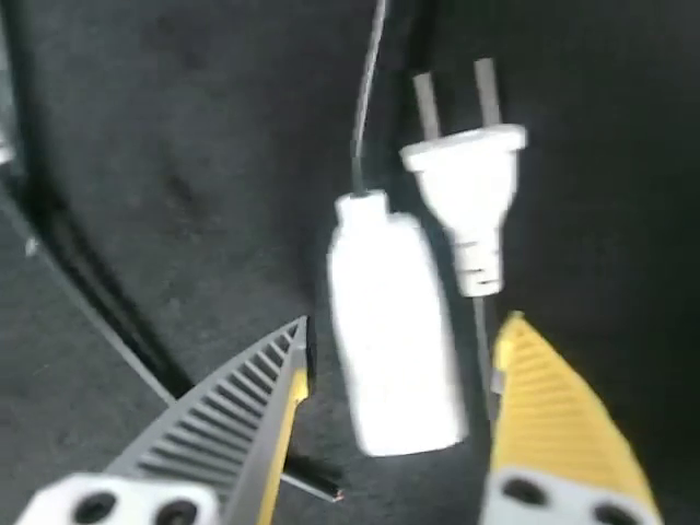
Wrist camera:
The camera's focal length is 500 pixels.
How far do you reckon the long white socket block at <394, 339> is from pixel <164, 243>?
About 64 mm, straight-line.
Pixel <594, 38> from the white two-prong plug at <468, 193>, distance?
I get 43 mm.
Can you tell how far the long white socket block at <394, 339> is from the camera?
104 mm.
